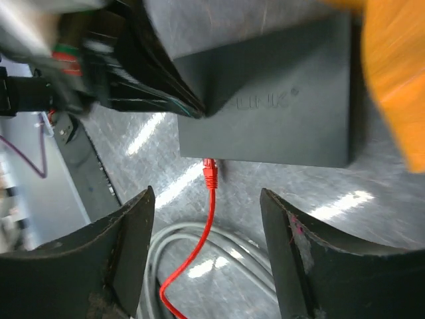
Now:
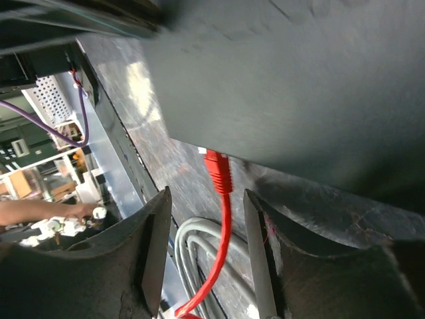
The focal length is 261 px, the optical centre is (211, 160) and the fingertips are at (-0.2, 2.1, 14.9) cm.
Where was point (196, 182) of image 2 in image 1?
[178, 195]
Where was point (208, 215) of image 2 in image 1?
[183, 220]
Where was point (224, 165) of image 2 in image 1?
[215, 171]
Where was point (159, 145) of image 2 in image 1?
[145, 172]
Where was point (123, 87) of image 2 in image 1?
[118, 128]
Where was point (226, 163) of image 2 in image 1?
[216, 170]
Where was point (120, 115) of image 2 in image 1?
[100, 151]
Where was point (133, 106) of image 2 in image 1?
[125, 143]
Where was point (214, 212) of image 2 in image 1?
[191, 216]
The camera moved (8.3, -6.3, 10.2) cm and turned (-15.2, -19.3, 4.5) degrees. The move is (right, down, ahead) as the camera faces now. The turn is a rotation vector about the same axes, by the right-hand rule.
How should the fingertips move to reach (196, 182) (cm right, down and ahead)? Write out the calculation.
Match in image 1: (178, 195)
Lens distortion: small
Without the rotation = (178, 195) rotated by (15.2, 19.3, -4.5) degrees = (267, 124)
Parallax in x = 267 - 196 = 71 px
Pixels from centre = 267 - 211 = 56 px
Depth = (focal length × move right - pixels from centre × move ahead) / parallax = (261 × 8.3 - 56 × 10.2) / 71 = (2166.3 - 571.2) / 71 = 1595.1 / 71 = 22.5 cm
Right of the camera = (x - centre x) × depth / focal length = (196 - 211) × 22.5 / 261 = -1.3 cm
Down from the camera = (y - centre y) × depth / focal length = (182 - 160) × 22.5 / 261 = 1.9 cm
From the fingertips = (right, down, depth) - fingertips = (-1.3, 1.9, 22.5) - (-0.2, 2.1, 14.9) = (-1.1, -0.2, 7.6) cm
Would closing now pinch that exact spot? no
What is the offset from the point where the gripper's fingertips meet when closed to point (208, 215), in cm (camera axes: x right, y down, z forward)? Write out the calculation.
Match in image 1: (183, 220)
Lens distortion: small
Without the rotation = (183, 220) rotated by (15.2, 19.3, -4.5) degrees = (274, 148)
Parallax in y = 148 - 215 = -67 px
Pixels from centre = 148 - 160 = -12 px
Depth = (focal length × move down - pixels from centre × move ahead) / parallax = (261 × (-6.3) - (-12) × 10.2) / (-67) = (-1644.3 - (-122.4)) / (-67) = -1521.9 / (-67) = 22.7 cm
Right of the camera = (x - centre x) × depth / focal length = (208 - 211) × 22.7 / 261 = -0.3 cm
Down from the camera = (y - centre y) × depth / focal length = (215 - 160) × 22.7 / 261 = 4.8 cm
From the fingertips = (right, down, depth) - fingertips = (-0.3, 4.8, 22.7) - (-0.2, 2.1, 14.9) = (-0.1, 2.7, 7.8) cm
Would closing now pinch that exact spot? no
